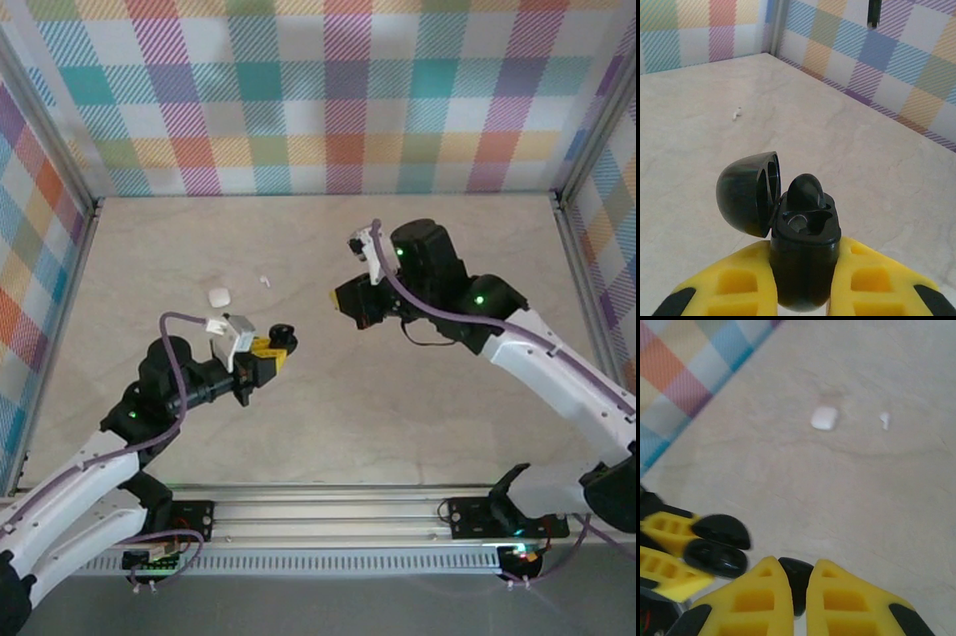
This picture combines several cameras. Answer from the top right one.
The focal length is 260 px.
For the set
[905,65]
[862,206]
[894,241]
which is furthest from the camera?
[905,65]

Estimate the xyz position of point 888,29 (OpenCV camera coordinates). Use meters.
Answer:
(0.237, -0.335, 0.680)

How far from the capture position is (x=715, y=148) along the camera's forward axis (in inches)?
17.20

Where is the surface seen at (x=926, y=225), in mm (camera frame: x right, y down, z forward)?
(205, 107, 414)

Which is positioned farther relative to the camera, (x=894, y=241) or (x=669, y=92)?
(x=669, y=92)

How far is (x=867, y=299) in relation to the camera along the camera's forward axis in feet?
0.183

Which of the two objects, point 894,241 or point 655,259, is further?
point 894,241

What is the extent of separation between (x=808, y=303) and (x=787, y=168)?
0.369 meters

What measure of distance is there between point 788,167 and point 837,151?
4.73 inches

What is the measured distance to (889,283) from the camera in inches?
2.49

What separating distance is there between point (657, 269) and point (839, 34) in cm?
73.3

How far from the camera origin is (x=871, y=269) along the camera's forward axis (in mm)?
68

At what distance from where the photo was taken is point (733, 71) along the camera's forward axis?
679 millimetres

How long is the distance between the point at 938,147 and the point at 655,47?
0.695 meters

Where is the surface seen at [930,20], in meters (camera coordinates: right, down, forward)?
(0.316, -0.329, 0.619)

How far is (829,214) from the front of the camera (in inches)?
3.43

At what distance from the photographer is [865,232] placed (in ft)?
1.229

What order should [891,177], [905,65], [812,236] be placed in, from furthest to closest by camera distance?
[905,65]
[891,177]
[812,236]

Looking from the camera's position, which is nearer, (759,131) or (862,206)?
(862,206)

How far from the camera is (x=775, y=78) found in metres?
0.711

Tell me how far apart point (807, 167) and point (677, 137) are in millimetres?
223

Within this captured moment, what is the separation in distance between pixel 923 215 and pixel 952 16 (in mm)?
472

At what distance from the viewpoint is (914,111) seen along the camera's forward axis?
724 mm
